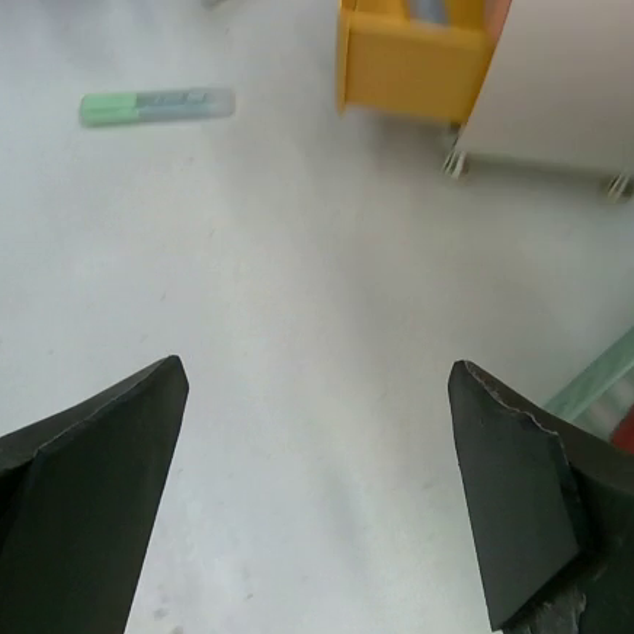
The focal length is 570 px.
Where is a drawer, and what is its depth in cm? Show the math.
Location: (400, 66)
Edge pixels: (338, 38), (490, 38)
Span in pixels = 490 − 338 = 152 px
Real span ≈ 7.7 cm
Depth = focal length × real span ÷ span in pixels = 570 × 7.7 ÷ 152 = 28.9 cm
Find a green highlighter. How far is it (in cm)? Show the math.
Location: (210, 102)
Edge pixels: (80, 111), (235, 102)
Span in pixels = √((235 − 80)² + (111 − 102)²) = 155 px
Real span ≈ 12.3 cm
Depth = focal length × real span ÷ span in pixels = 570 × 12.3 ÷ 155 = 45.2 cm
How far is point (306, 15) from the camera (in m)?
0.472
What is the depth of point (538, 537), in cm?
8.6
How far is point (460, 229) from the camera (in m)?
0.415
